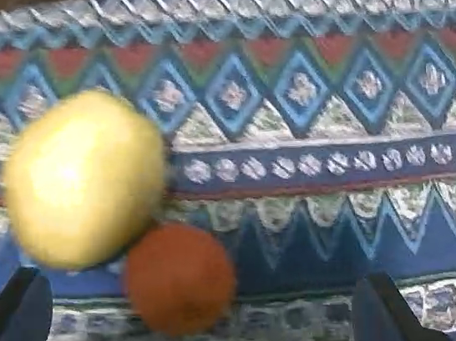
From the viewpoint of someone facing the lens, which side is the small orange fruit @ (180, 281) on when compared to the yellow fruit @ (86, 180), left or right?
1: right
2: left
2
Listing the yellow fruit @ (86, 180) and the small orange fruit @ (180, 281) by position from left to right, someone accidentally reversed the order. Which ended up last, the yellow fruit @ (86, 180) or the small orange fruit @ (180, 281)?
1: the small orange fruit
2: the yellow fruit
2
